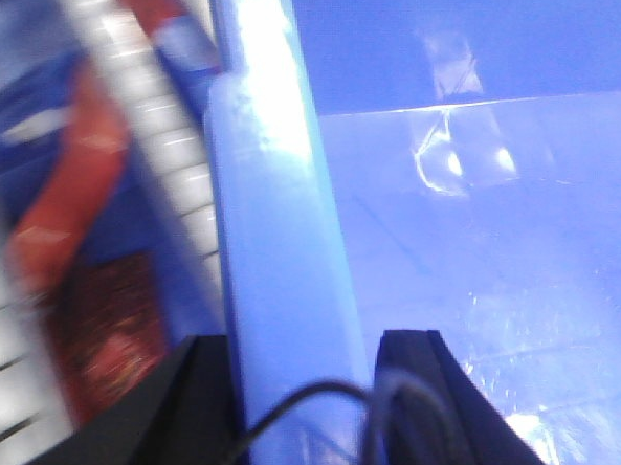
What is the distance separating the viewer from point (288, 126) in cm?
11.5

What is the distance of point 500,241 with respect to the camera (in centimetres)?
30.0

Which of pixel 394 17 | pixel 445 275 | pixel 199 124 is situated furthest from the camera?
pixel 199 124

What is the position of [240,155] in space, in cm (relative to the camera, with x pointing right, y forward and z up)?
(-1.5, 11.0, 1.6)

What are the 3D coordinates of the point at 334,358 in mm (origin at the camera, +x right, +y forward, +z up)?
(4, 95, -23)

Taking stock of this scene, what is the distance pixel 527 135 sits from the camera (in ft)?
1.074

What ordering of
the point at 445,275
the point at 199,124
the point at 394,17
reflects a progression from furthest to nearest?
the point at 199,124, the point at 445,275, the point at 394,17

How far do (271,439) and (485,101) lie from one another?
0.293 m

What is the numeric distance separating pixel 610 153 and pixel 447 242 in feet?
0.424

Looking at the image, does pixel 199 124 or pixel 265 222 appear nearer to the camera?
pixel 265 222

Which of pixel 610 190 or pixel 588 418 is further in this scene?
pixel 610 190

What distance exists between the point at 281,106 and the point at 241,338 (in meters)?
0.053

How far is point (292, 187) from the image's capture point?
0.108m

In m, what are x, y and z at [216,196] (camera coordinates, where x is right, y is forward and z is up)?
(-0.020, 0.109, 0.008)

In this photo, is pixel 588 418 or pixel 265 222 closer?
pixel 265 222

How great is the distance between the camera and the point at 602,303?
0.970 ft

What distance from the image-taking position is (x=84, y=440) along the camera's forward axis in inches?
2.90

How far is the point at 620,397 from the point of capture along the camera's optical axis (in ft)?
0.904

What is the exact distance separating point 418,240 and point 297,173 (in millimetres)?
194

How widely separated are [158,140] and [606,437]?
1.111ft

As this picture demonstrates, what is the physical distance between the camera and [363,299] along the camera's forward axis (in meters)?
0.274

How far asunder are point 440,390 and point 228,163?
0.197 ft

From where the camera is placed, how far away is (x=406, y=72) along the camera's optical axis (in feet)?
0.962
